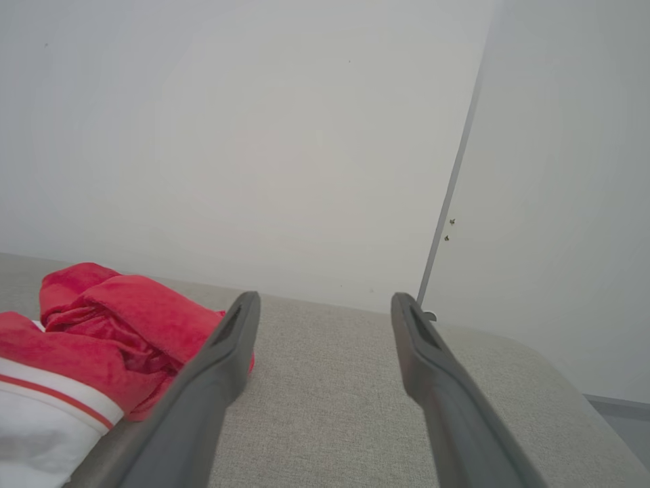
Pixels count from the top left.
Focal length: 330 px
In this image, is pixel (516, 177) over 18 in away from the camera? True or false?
True.

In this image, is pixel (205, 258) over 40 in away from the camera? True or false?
False.

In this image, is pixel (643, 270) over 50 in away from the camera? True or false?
False.

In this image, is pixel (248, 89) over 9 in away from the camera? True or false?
True.

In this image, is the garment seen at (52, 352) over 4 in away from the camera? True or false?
True.

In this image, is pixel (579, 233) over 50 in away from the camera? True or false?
False.

